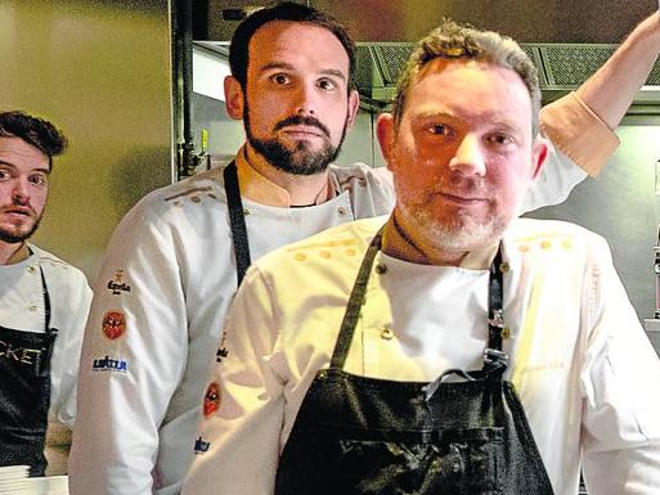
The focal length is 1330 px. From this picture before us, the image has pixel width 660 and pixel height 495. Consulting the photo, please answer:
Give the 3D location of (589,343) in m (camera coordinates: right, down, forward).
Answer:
(0.30, 0.11, 1.53)

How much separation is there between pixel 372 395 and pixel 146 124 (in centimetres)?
127

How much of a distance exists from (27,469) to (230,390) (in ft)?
2.87

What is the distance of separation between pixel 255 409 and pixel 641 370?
446mm

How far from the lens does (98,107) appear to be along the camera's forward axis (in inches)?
98.1

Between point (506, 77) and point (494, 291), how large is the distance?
0.25m

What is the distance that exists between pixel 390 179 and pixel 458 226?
23.1 inches

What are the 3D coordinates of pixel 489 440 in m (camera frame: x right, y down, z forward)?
(0.18, 0.22, 1.50)

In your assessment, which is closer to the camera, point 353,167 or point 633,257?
point 353,167

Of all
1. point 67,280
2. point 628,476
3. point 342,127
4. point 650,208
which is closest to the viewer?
point 628,476

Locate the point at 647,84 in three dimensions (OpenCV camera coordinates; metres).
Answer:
(0.78, -0.40, 3.24)

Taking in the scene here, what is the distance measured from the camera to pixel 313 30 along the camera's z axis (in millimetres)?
1939

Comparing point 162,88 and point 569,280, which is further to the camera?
point 162,88

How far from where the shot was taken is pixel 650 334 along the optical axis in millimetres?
3704

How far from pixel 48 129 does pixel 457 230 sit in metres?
1.13

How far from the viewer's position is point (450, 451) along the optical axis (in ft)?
4.92

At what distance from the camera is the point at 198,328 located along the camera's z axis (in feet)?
6.29

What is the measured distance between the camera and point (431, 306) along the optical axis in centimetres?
154

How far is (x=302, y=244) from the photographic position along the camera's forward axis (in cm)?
164

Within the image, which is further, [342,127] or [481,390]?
[342,127]

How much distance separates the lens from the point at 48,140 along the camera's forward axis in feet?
7.81

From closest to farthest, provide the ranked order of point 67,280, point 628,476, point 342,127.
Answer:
1. point 628,476
2. point 342,127
3. point 67,280

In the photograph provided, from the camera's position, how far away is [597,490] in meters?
1.54
